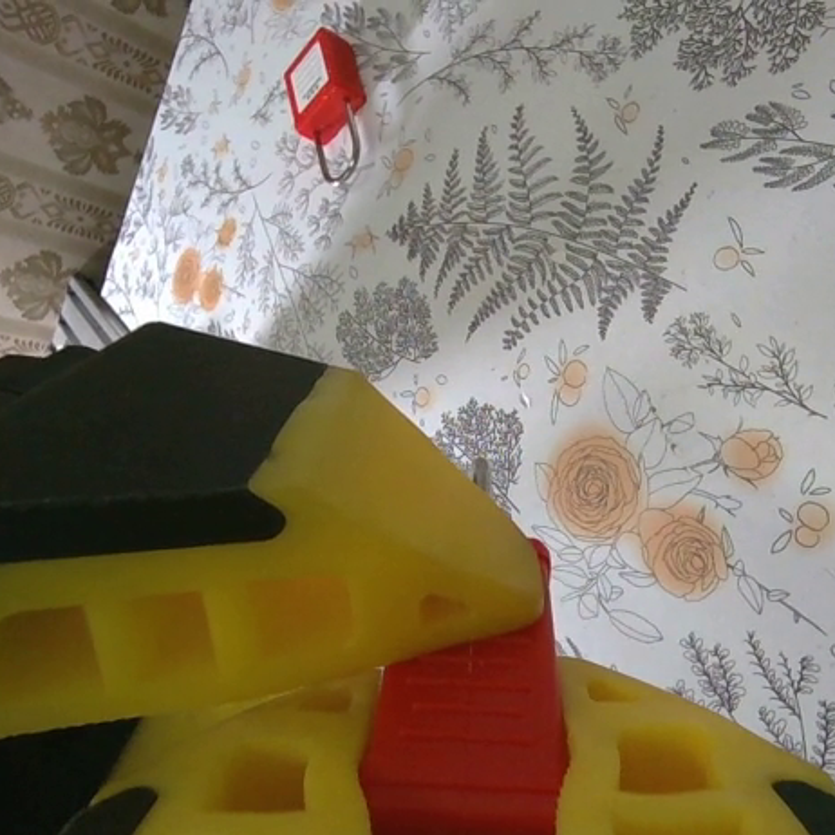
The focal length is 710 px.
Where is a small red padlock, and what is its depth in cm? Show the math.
Location: (324, 82)
Edges: (312, 38), (347, 178)
Span in the image = √((347 - 312)² + (178 - 38)²) = 144 px
Physical span ≈ 7.9 cm
Depth = focal length · physical span / span in the image = 710 · 7.9 / 144 = 39.0 cm
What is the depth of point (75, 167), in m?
0.617
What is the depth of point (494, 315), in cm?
29.8
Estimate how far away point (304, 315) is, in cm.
39.2
